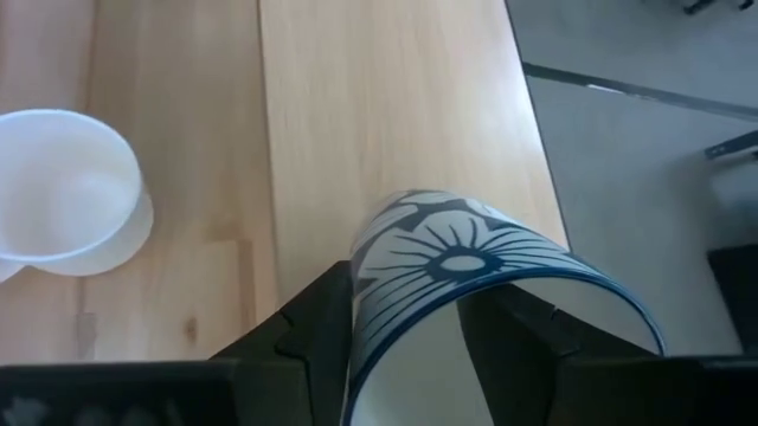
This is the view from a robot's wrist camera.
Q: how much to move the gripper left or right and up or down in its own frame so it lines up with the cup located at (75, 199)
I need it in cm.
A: To line the gripper up with the cup located at (75, 199) in its own frame, it should move 23 cm left and 4 cm down.
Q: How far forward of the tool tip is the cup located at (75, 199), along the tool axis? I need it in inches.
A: Close to 7 in.
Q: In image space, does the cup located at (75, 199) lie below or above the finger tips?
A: The cup located at (75, 199) appears above the finger tips in the picture.
